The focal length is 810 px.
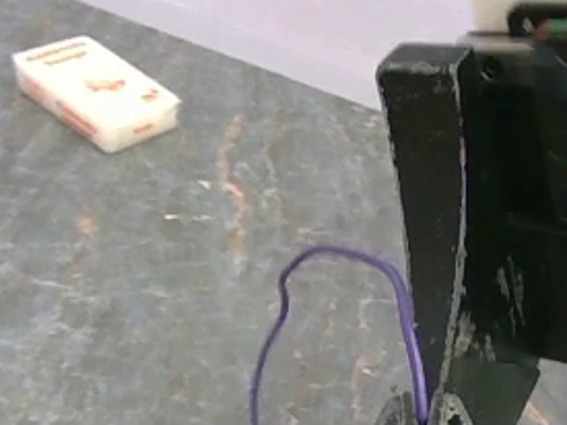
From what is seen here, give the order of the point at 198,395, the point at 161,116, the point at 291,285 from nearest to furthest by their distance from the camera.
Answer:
the point at 198,395, the point at 291,285, the point at 161,116

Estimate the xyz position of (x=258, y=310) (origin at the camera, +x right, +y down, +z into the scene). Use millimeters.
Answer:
(-16, 66, 546)

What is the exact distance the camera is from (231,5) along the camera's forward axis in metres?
0.809

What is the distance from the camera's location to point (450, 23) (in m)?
0.730

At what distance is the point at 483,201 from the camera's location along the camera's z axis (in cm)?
18.1

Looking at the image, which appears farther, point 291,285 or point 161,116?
point 161,116

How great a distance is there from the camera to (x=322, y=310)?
0.554 meters

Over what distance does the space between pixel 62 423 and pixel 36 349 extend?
0.057 m

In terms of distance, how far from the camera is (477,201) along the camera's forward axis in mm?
179

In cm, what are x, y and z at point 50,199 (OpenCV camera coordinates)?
(-15.8, -0.7, 60.2)

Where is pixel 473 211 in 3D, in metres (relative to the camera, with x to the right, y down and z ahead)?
(0.042, 0.000, 0.178)

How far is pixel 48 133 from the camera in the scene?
65.8 cm

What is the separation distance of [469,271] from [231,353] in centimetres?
35.2

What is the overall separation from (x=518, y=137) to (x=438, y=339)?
4.9cm

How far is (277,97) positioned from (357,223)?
17.2cm

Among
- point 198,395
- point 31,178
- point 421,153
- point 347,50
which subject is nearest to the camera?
point 421,153

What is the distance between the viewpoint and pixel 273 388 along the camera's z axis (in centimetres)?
49.6

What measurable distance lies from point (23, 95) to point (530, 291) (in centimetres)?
56.3

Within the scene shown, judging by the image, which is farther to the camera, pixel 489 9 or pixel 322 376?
pixel 322 376

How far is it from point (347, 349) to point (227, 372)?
80 millimetres

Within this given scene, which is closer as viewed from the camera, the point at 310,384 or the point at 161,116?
the point at 310,384

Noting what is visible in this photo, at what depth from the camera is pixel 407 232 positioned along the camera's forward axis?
185 mm

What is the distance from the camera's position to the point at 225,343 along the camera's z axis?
52.0 cm
